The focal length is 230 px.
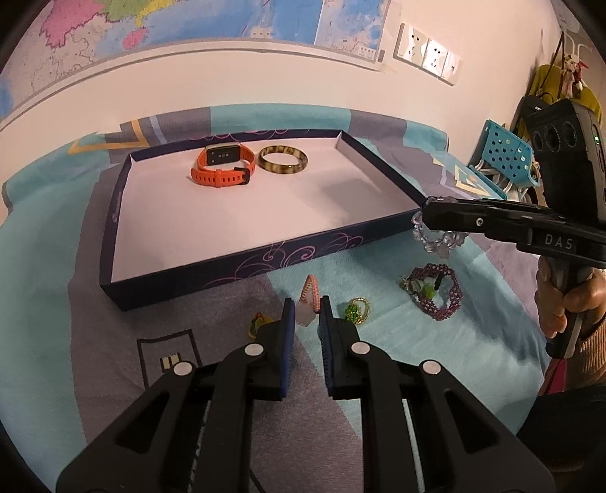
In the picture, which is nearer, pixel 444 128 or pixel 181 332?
pixel 181 332

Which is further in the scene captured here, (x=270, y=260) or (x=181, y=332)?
(x=270, y=260)

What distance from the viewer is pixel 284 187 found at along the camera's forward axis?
0.784ft

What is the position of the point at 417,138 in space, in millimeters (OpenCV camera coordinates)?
(281, -266, 491)

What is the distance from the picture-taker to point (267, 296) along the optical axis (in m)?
0.155

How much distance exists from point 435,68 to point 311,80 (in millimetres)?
333

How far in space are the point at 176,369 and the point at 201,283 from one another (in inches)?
3.20

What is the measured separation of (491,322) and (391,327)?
122mm

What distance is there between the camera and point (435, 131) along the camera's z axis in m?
0.509

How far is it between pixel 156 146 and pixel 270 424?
0.936ft

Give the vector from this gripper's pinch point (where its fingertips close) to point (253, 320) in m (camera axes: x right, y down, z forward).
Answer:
(-0.032, 0.013, 0.008)

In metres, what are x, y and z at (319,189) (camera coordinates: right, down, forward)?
(0.015, -0.060, 0.248)

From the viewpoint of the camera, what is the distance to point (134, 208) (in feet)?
0.593

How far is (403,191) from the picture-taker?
251 millimetres

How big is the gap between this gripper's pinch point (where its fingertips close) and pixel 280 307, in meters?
0.027

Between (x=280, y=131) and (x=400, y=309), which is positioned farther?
(x=280, y=131)

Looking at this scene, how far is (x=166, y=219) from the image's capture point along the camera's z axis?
0.180 m

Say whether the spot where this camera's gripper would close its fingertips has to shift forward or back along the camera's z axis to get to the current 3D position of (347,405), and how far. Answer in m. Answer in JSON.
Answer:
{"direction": "back", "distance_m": 0.018}

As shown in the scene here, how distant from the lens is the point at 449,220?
0.422ft

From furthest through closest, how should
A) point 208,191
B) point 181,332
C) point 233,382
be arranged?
point 208,191, point 181,332, point 233,382

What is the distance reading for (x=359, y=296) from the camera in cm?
16.8

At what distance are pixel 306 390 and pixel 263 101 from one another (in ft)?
1.253

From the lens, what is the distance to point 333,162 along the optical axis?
0.298 meters

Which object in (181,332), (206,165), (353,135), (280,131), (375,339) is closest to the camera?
(181,332)

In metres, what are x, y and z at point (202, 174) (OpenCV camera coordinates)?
(-0.102, -0.070, 0.208)

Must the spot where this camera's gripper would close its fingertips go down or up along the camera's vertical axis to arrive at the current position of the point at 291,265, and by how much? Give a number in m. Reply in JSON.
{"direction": "up", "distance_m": 0.019}

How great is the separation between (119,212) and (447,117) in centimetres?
75.9
